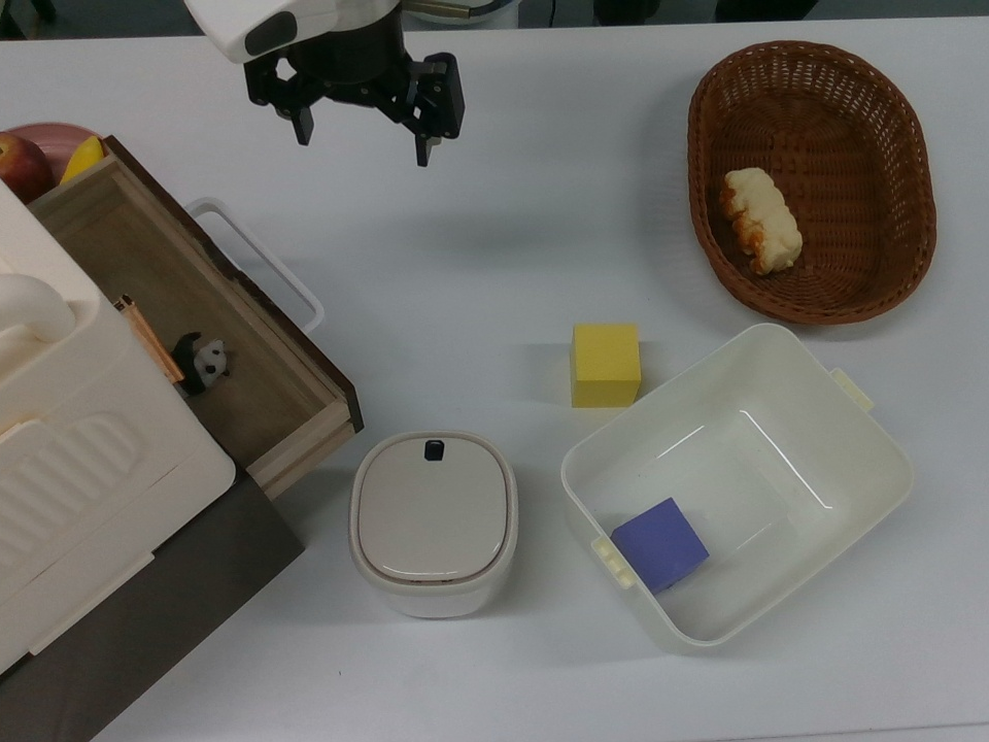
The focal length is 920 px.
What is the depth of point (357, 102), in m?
0.64
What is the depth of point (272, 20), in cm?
50.1
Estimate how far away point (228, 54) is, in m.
0.51
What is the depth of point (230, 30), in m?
0.50
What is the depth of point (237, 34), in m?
0.50
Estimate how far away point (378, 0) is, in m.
0.52
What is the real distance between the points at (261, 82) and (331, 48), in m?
0.11
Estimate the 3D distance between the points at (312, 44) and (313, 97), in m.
0.08
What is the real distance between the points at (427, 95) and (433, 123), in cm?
3.7
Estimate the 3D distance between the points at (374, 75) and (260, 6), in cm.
10.0
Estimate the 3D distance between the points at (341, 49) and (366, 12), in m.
0.04
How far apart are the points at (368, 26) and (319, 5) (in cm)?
4.8
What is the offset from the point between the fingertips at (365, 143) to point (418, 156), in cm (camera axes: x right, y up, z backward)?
4.3, -1.3, 1.5
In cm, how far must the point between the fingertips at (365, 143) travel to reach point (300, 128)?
5.0
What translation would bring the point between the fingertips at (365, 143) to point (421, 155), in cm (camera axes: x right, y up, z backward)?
4.6, -1.3, 1.8
